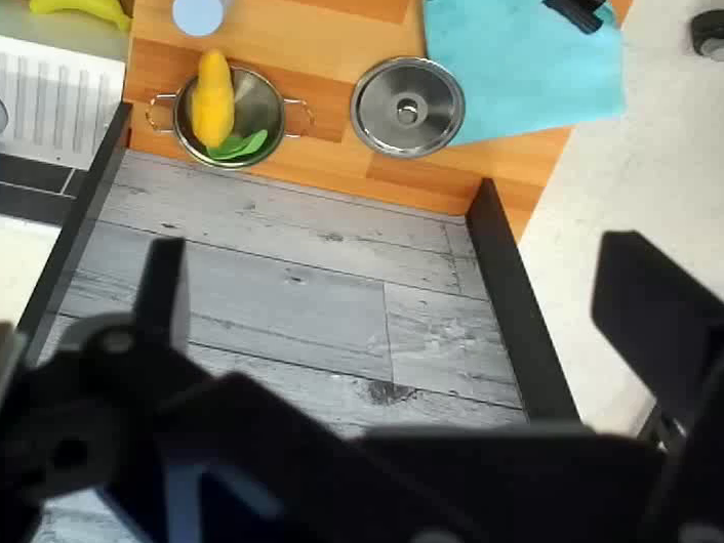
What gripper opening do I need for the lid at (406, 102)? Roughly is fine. around 10 cm
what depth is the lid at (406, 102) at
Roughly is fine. around 65 cm
